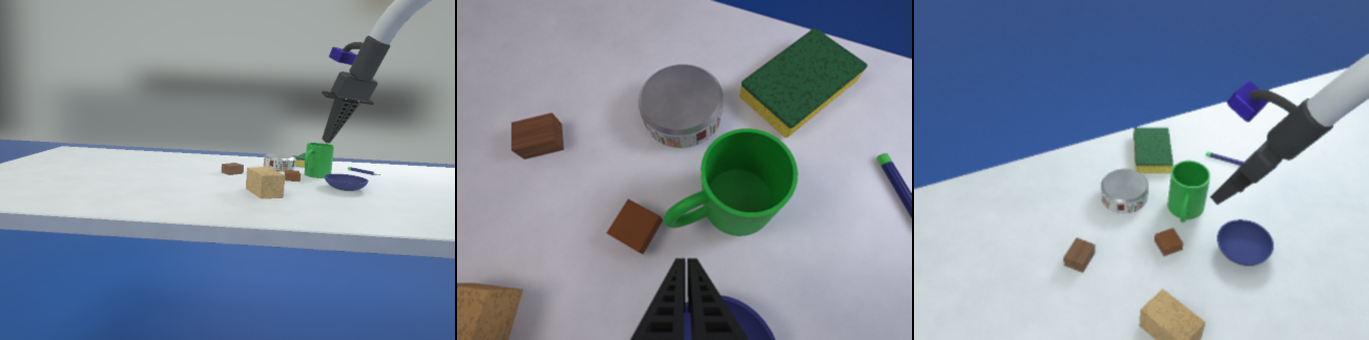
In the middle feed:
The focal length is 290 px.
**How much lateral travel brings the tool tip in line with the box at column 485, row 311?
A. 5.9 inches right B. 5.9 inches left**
B

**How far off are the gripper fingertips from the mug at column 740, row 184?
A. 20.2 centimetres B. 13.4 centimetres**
B

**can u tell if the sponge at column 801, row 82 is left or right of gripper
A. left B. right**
B

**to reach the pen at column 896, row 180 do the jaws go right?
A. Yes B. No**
A

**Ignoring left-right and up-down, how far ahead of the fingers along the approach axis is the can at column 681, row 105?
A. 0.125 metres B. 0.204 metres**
A

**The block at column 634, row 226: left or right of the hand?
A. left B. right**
A

